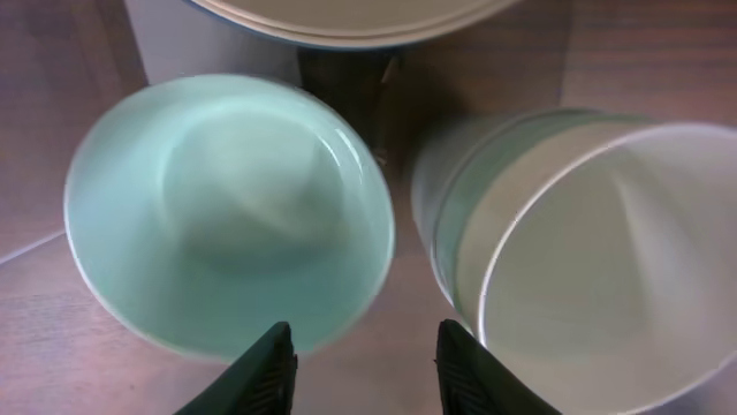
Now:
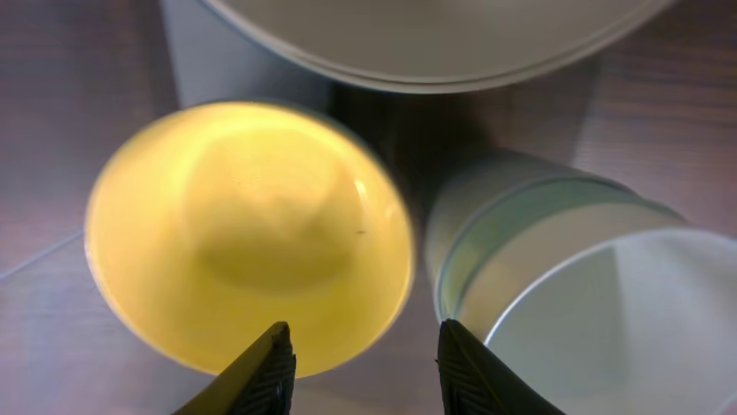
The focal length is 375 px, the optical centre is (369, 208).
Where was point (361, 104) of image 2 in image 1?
[330, 73]
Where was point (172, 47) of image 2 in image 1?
[134, 32]
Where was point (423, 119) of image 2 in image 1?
[395, 82]
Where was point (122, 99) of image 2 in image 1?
[90, 90]
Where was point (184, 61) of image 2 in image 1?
[148, 45]
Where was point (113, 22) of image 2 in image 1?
[73, 10]
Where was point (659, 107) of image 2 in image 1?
[637, 48]
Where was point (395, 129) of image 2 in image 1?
[368, 96]
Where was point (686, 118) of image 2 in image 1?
[667, 57]
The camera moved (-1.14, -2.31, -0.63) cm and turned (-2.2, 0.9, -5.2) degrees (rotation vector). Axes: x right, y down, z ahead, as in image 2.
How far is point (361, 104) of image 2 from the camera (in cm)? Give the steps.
Match in image 1: (330, 73)
Lens distortion: small
Corrected for the turn = (330, 73) rotated by (2.2, -0.9, 5.2) degrees = (337, 53)
Shift in y = 53 - 104 = -51 px
Pixels from centre = 53 - 208 = -155 px
Depth = (focal length * move down - pixels from centre * move ahead) / shift = (375 * (-2.31) - (-155) * (-0.63)) / (-51) = (-866.25 - 97.65) / (-51) = -963.9 / (-51) = 18.9 cm
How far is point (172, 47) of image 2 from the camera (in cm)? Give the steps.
Match in image 1: (134, 32)
Lens distortion: small
Corrected for the turn = (134, 32) rotated by (2.2, -0.9, 5.2) degrees = (139, -9)
Shift in y = -9 - 47 = -56 px
Pixels from centre = -9 - 208 = -217 px
Depth = (focal length * move down - pixels from centre * move ahead) / shift = (375 * (-2.31) - (-217) * (-0.63)) / (-56) = (-866.25 - 136.71) / (-56) = -1002.96 / (-56) = 17.9 cm
